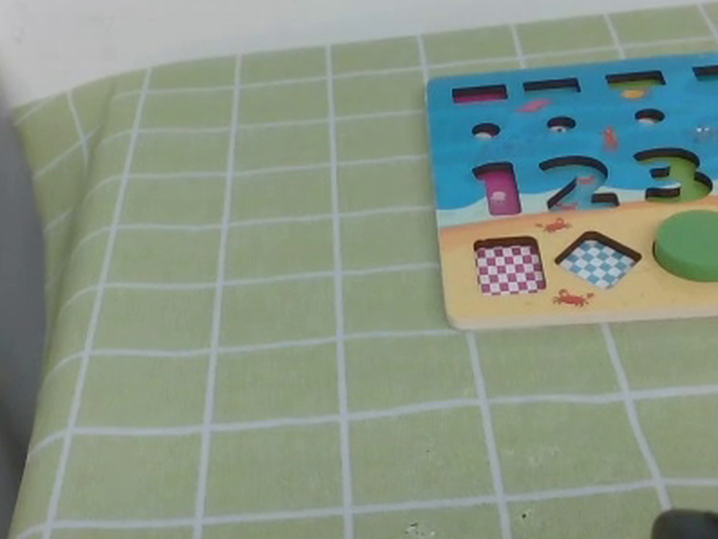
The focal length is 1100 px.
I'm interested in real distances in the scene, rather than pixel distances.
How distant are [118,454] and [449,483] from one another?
113mm

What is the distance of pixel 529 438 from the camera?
365 mm

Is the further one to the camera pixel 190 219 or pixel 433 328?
pixel 190 219

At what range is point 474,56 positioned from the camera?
584 mm

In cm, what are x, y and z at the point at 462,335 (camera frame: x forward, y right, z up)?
(40.8, 3.8, -2.5)

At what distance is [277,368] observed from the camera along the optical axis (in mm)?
402

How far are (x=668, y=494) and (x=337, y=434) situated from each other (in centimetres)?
10.8

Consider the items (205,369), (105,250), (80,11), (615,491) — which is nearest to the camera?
(615,491)

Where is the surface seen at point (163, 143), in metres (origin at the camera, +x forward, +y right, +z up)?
(0.536, -0.095, 0.061)

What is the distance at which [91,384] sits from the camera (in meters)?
0.401

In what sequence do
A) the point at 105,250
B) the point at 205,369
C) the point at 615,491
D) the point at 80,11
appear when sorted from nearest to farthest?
the point at 615,491 < the point at 205,369 < the point at 105,250 < the point at 80,11

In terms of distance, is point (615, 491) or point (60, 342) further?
point (60, 342)

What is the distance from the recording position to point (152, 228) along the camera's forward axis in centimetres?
47.8

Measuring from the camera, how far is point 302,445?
0.370 meters

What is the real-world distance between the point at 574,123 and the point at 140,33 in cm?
24.5

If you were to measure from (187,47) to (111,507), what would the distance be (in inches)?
12.95

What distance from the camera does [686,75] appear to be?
54.5 cm

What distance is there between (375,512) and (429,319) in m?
0.095

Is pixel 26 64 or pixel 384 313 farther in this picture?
pixel 26 64

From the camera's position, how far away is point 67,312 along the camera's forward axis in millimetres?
438

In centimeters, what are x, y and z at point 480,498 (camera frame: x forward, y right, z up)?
(34.7, 3.8, -7.2)

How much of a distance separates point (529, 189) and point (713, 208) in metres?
0.074

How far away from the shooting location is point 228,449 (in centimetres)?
37.0
